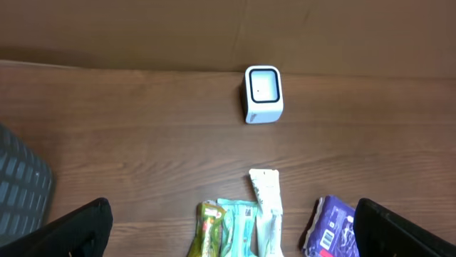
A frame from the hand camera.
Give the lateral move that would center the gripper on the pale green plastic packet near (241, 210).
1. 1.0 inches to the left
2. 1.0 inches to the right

2. 1.0 inches to the right

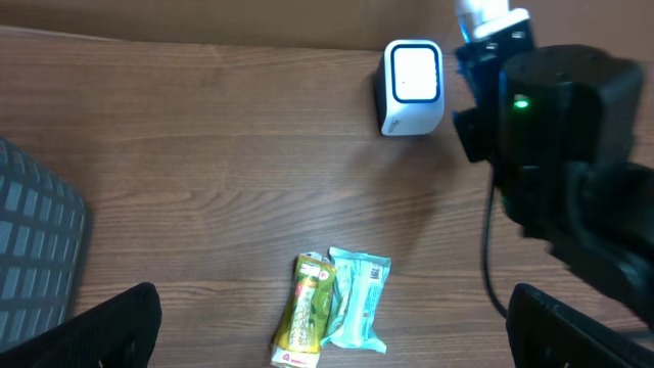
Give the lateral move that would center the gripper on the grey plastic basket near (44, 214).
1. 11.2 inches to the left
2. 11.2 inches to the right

1. 11.2 inches to the left

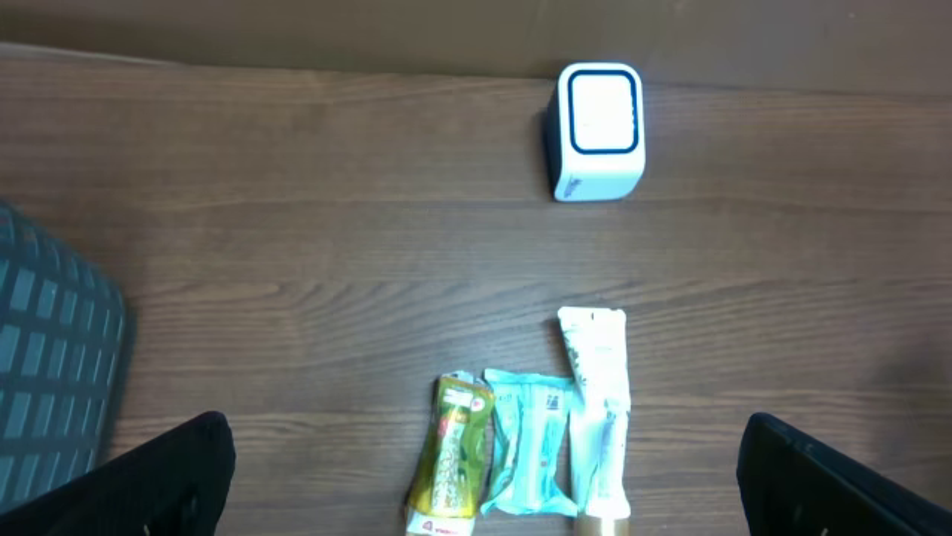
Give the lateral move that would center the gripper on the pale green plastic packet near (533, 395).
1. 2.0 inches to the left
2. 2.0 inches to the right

2. 2.0 inches to the right

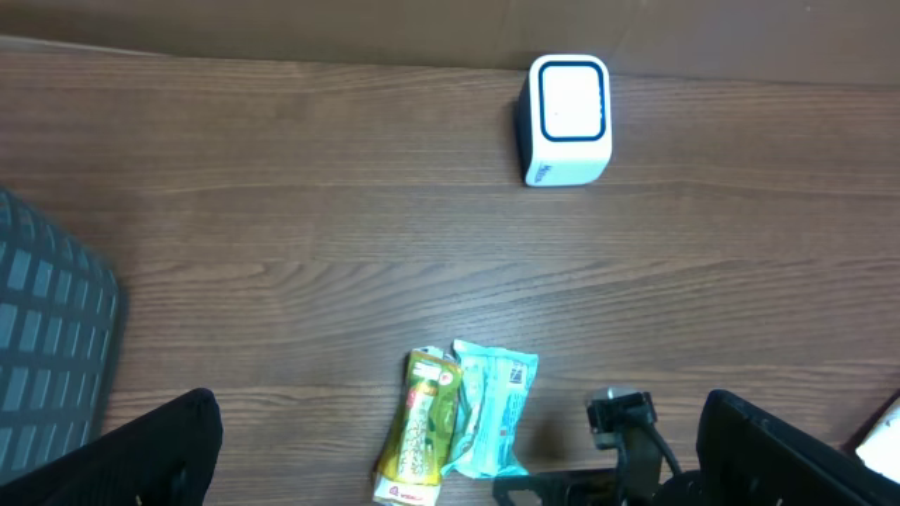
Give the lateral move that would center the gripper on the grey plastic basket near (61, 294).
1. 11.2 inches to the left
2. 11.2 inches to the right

1. 11.2 inches to the left

